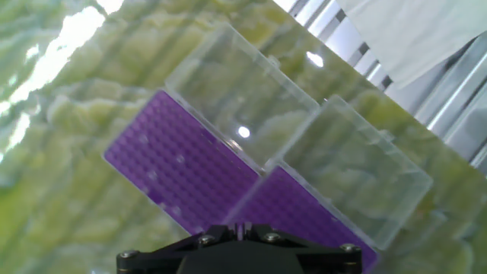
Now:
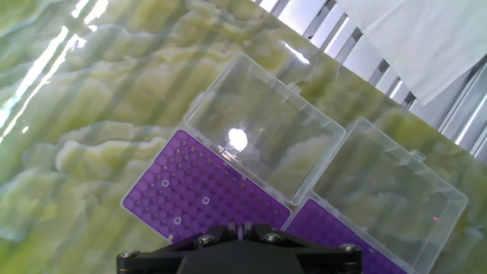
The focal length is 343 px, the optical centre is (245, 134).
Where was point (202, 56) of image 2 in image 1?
[190, 24]
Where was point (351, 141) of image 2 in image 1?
[326, 118]
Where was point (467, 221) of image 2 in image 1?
[432, 204]
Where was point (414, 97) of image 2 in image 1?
[390, 81]
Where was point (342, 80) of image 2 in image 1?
[322, 58]
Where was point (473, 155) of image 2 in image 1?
[444, 142]
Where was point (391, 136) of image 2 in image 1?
[364, 116]
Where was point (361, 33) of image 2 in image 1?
[345, 15]
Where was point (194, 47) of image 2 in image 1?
[183, 15]
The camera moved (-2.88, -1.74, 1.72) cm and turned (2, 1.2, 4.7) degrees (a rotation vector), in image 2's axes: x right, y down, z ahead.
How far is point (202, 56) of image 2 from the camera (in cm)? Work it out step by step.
Match in image 1: (190, 24)
Lens distortion: small
Without the rotation = (190, 24) rotated by (-2, -1.2, -4.7) degrees = (175, 42)
Parallax in x = 175 - 202 = -27 px
Pixels from centre = 175 - 245 = -70 px
Depth = (focal length * move right - pixels from centre * move ahead) / parallax = (343 * (-2.88) - (-70) * 1.72) / (-27) = (-987.84 - (-120.4)) / (-27) = -867.44 / (-27) = 32.1 cm
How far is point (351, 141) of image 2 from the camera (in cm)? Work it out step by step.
Match in image 1: (326, 118)
Lens distortion: small
Without the rotation = (326, 118) rotated by (-2, -1.2, -4.7) degrees = (317, 124)
Parallax in x = 317 - 351 = -34 px
Pixels from centre = 317 - 245 = 72 px
Depth = (focal length * move right - pixels from centre * move ahead) / parallax = (343 * (-2.88) - 72 * 1.72) / (-34) = (-987.84 - 123.84) / (-34) = -1111.68 / (-34) = 32.7 cm
